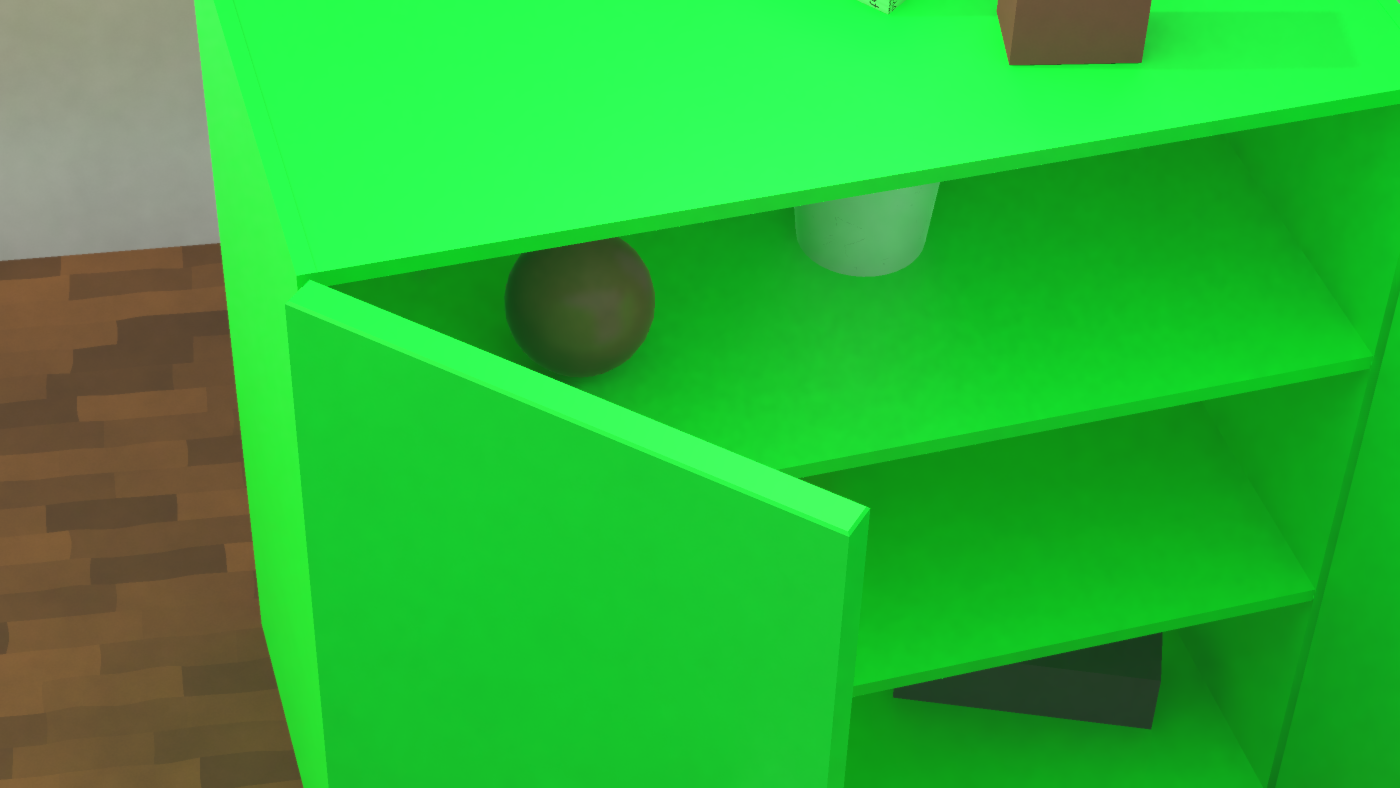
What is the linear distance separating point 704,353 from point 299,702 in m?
0.257

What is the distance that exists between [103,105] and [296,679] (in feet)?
1.649

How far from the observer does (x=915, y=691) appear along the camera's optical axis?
1362 mm

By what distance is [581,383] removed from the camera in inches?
44.39

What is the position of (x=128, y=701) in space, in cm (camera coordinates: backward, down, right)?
(-136.1, 14.1, -26.1)

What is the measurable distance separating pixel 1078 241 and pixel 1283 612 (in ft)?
0.659

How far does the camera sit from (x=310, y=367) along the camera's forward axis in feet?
3.190

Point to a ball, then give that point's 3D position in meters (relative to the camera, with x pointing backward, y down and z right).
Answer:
[580, 306], at (-1.090, -0.032, -0.044)

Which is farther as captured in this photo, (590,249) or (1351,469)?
(1351,469)

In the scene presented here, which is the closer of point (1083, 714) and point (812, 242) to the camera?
point (812, 242)

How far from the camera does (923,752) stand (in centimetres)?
134.3

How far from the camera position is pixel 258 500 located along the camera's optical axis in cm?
128.5

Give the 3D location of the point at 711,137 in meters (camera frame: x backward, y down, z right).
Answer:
(-1.026, -0.088, 0.004)

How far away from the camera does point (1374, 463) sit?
1172mm

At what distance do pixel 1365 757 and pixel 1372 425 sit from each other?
0.147 metres

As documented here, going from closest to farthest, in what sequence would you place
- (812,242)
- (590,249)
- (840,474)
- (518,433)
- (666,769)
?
(518,433) < (666,769) < (590,249) < (812,242) < (840,474)

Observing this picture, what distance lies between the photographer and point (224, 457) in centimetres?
147.8

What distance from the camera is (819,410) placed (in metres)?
1.120
